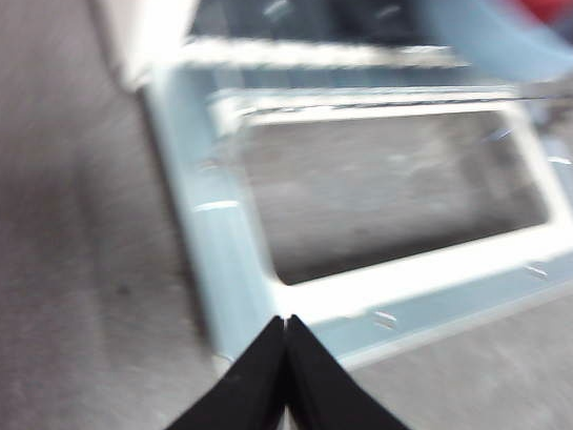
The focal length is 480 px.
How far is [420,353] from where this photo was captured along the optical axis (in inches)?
11.52

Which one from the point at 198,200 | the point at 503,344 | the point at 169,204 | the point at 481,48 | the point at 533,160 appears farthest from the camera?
the point at 533,160

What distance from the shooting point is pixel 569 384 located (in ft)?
1.097

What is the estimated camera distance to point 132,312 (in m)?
0.233

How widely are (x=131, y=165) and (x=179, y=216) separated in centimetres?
3.8

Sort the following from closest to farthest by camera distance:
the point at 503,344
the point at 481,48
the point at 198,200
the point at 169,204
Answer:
the point at 198,200 → the point at 169,204 → the point at 481,48 → the point at 503,344

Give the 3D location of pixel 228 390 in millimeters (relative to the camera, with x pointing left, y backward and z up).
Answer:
(10, -85, -31)

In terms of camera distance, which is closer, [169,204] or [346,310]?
[346,310]

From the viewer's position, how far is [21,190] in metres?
0.233

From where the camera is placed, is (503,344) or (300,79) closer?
(300,79)

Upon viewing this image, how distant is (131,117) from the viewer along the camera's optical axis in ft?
0.892

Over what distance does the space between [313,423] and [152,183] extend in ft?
0.681

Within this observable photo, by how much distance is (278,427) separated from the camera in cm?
10.3

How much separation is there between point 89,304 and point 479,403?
0.775 ft

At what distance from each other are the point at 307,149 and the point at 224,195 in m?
0.102

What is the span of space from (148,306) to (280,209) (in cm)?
9.6

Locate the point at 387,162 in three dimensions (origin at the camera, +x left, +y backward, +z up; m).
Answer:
(-0.072, -0.342, 0.038)

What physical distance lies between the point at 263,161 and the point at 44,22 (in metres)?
0.147

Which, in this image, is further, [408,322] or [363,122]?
[363,122]

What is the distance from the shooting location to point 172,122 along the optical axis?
246 mm

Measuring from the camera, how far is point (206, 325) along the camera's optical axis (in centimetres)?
24.6

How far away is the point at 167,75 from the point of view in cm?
24.9

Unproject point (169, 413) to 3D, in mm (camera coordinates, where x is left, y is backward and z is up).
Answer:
(54, -224, -93)
